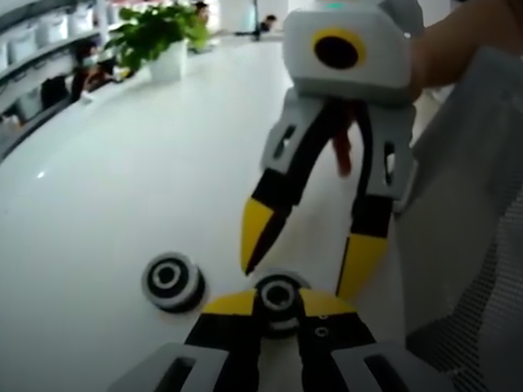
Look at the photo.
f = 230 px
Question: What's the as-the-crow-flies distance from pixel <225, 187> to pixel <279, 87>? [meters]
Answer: Roughly 0.353 m

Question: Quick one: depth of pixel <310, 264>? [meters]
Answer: Roughly 0.159 m

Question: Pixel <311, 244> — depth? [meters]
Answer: Roughly 0.173 m

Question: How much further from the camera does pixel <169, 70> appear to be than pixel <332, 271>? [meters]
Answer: Roughly 0.486 m

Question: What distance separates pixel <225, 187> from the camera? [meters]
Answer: Roughly 0.227 m

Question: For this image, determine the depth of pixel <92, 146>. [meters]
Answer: Roughly 0.342 m

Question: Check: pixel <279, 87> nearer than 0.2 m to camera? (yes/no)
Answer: No

